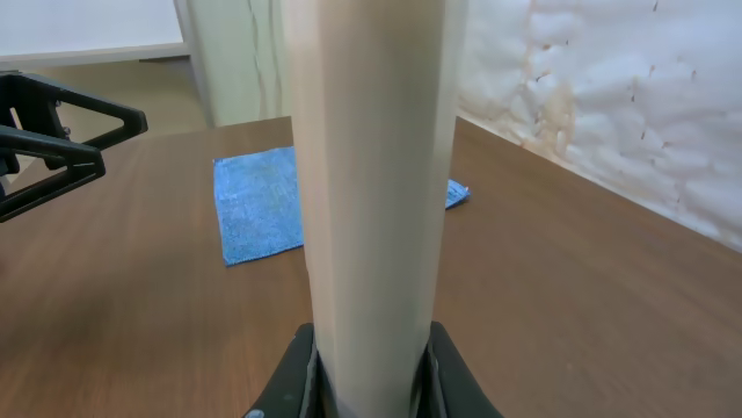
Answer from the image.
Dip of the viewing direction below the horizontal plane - 31°
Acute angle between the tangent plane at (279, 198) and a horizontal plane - 1°
